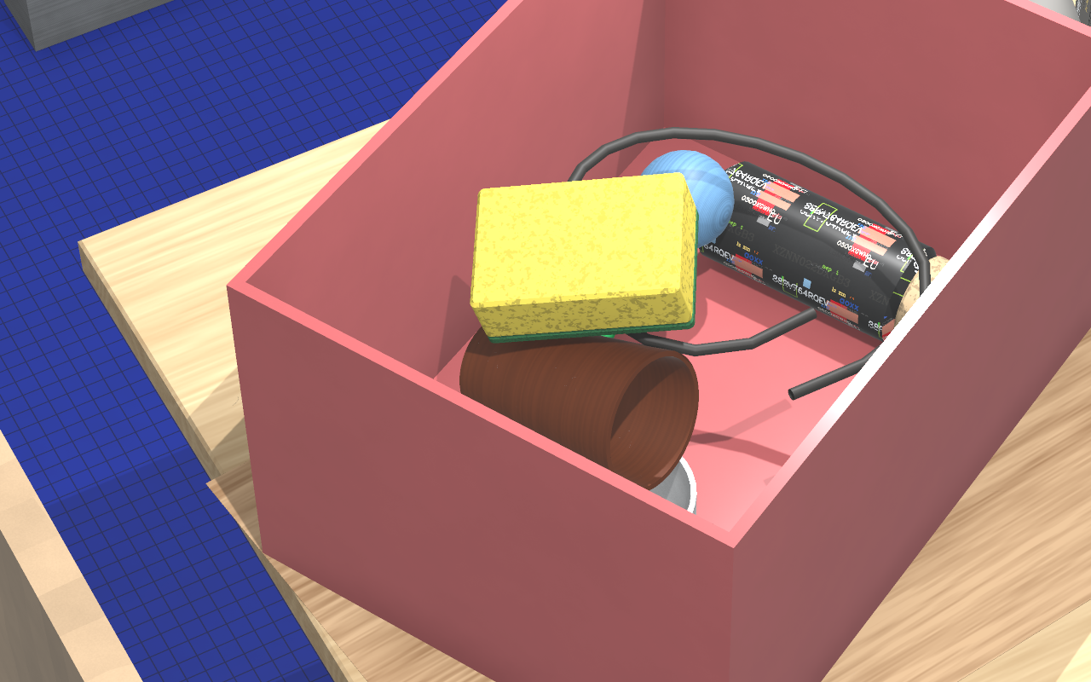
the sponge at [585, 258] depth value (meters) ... 1.7
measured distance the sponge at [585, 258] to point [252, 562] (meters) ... 1.2
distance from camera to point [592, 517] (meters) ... 1.6
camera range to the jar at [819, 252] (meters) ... 1.9
